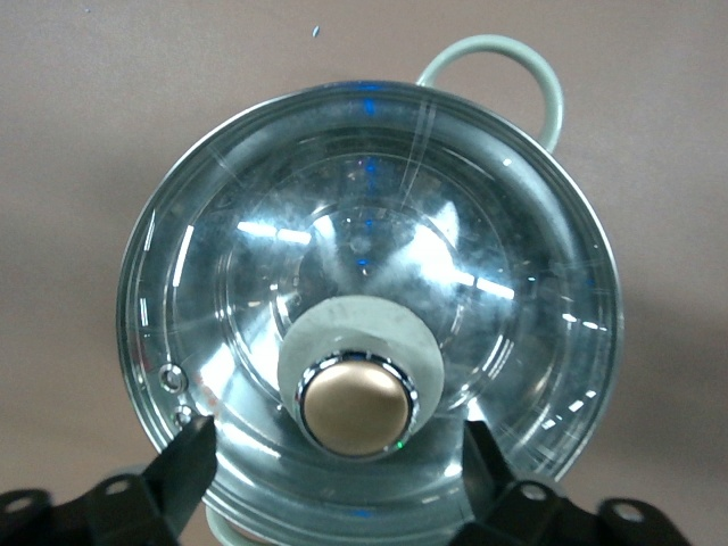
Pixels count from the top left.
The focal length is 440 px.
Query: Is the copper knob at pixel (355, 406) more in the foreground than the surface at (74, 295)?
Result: Yes.
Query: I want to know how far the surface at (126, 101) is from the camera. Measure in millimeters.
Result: 318 millimeters.
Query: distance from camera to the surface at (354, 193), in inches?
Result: 9.5 inches.
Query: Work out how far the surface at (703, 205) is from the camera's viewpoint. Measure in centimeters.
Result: 31.9 centimeters.
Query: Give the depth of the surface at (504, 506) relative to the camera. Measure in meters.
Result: 0.101 meters.
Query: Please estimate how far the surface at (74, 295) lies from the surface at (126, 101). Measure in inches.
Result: 6.2 inches.
